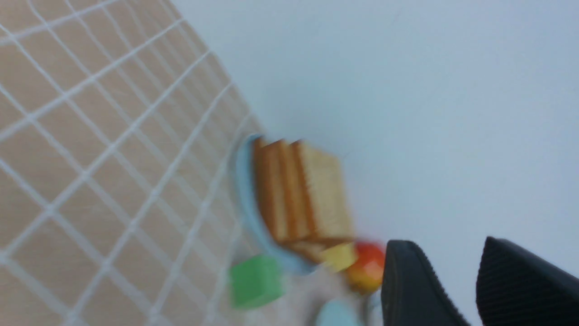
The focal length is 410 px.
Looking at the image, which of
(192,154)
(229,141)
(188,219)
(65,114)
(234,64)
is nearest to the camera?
(65,114)

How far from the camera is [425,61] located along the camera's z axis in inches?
20.95

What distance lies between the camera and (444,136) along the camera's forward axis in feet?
1.925

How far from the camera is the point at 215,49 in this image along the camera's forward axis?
54.4cm

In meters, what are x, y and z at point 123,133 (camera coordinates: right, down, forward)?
(-0.130, -0.026, 0.314)

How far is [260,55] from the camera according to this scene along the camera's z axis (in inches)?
21.45

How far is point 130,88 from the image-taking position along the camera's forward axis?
35.0cm

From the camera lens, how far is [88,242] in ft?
0.801

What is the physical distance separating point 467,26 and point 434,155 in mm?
182

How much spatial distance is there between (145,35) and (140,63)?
2.03 inches

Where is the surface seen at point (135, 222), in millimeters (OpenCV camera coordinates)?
(-109, 37, 285)

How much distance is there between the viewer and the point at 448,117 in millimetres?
571

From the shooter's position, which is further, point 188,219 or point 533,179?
point 533,179

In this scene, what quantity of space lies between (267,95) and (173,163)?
24.8 cm

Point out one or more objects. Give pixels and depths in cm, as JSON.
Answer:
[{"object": "grey-blue plate", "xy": [242, 189], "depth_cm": 42.8}, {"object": "green cube", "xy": [255, 280], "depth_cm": 34.6}]

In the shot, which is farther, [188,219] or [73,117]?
[188,219]

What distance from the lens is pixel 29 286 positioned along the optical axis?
0.664 ft

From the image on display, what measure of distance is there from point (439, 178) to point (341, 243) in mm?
212
